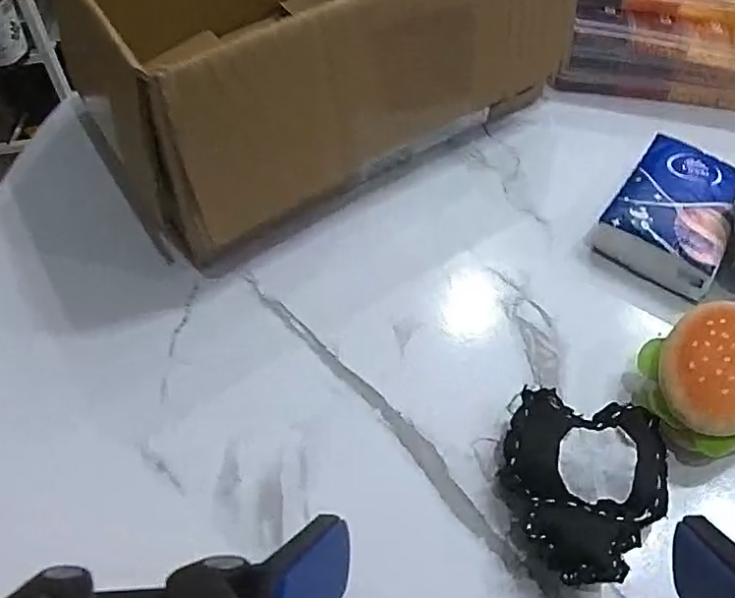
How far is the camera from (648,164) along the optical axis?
0.999ft

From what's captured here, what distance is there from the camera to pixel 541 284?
29.2 cm

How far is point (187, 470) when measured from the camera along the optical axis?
0.246 m

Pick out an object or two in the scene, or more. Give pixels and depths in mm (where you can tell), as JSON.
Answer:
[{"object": "black lace scrunchie", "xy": [584, 486]}, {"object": "round white marble table", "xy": [149, 388], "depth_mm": 267}, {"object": "open empty cardboard box", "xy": [316, 24], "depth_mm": 242}, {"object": "burger plush", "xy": [724, 378], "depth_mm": 225}, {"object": "blue tissue pack", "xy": [670, 215], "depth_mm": 284}]

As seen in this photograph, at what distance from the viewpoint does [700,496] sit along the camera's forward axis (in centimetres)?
23.2

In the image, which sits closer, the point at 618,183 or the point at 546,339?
the point at 546,339

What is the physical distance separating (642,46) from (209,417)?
276mm

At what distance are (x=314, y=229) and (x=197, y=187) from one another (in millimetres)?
69

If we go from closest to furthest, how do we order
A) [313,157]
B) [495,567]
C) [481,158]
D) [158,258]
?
[495,567], [313,157], [158,258], [481,158]

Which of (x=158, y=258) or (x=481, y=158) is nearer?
(x=158, y=258)

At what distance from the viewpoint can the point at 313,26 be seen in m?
0.241

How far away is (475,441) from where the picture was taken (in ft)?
0.820

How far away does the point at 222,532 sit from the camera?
0.762 feet

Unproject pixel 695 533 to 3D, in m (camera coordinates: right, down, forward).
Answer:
(0.058, 0.042, 0.117)

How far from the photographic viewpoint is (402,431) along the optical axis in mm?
253

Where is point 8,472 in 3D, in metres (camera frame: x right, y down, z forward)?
(-0.138, 0.061, 0.247)

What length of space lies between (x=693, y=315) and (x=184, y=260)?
0.673 ft

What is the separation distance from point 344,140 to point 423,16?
5.7 cm
